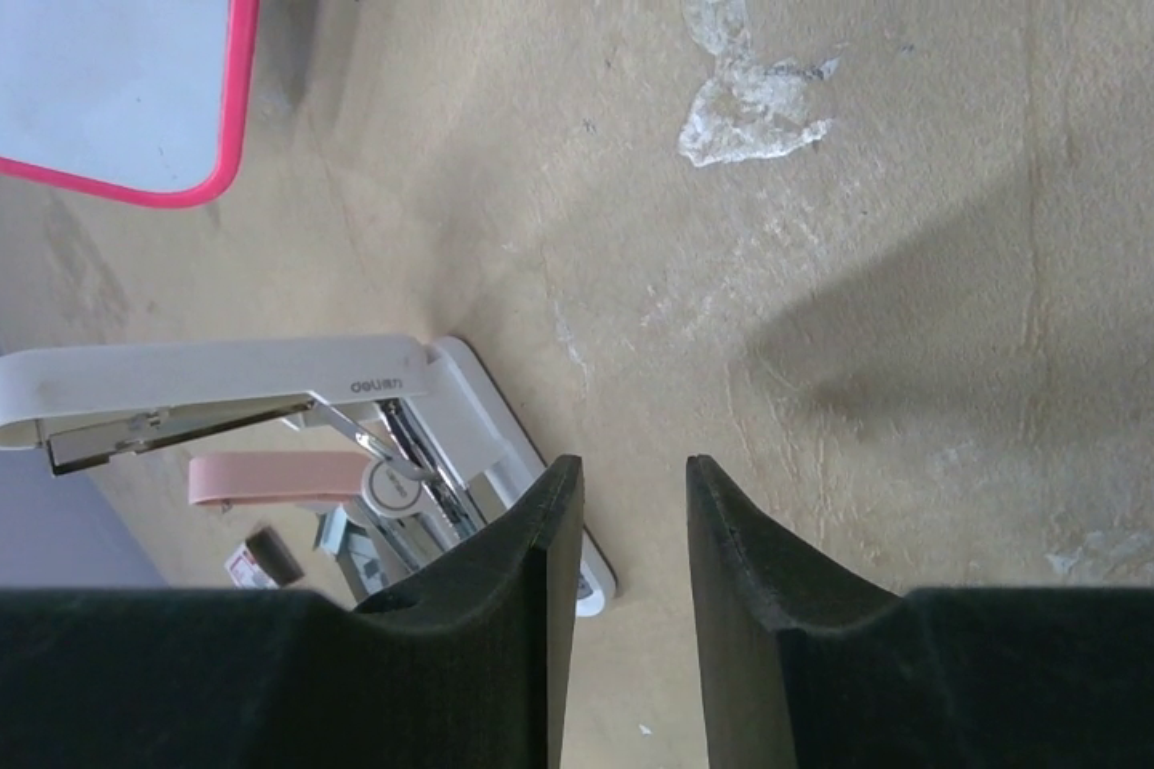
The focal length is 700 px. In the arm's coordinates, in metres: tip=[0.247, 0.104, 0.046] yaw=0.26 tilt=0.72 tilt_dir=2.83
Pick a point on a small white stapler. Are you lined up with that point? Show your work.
Small white stapler: pixel (96, 401)
Spot straight below the gripper: (721, 397)
Gap right in the image: about -0.100 m
Gap up in the image: about 0.011 m
Image right, in the arm's axes = (cos(yaw), sin(yaw)) = (cos(0.26), sin(0.26)) = (0.966, 0.257)
Image up, in the arm's axes = (-sin(yaw), cos(yaw)) = (-0.257, 0.966)
Move = gap right * image right + gap up * image up = -0.100 * (0.966, 0.257) + 0.011 * (-0.257, 0.966) = (-0.099, -0.015) m
Goal = tip + move = (0.247, 0.104) + (-0.099, -0.015) = (0.148, 0.089) m
Distance to move = sqrt((-0.099)^2 + (-0.015)^2) = 0.100 m
Lined up (within 0.02 m)? 0.100 >= 0.02, so no
